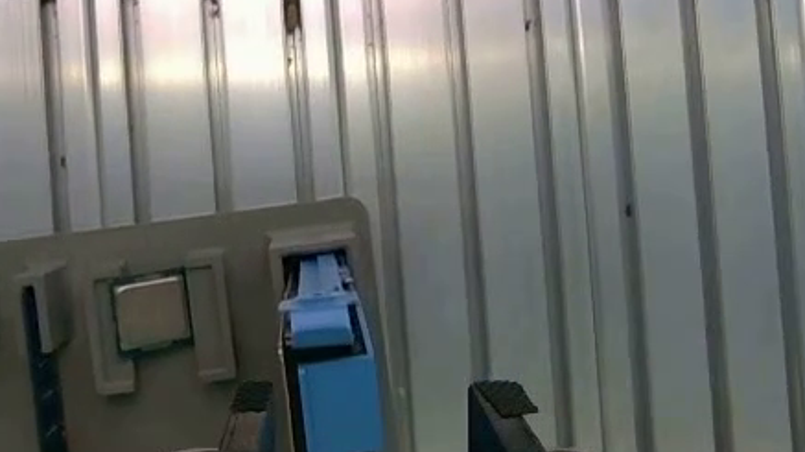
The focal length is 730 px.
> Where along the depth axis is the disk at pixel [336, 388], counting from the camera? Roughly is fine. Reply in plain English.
The disk at pixel [336, 388] is at a depth of 20 cm.
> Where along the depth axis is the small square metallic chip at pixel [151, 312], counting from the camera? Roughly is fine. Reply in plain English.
The small square metallic chip at pixel [151, 312] is at a depth of 34 cm.
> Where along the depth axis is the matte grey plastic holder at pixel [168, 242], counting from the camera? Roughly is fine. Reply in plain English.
The matte grey plastic holder at pixel [168, 242] is at a depth of 35 cm.
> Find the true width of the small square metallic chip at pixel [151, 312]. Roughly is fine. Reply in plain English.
The true width of the small square metallic chip at pixel [151, 312] is 3 cm.
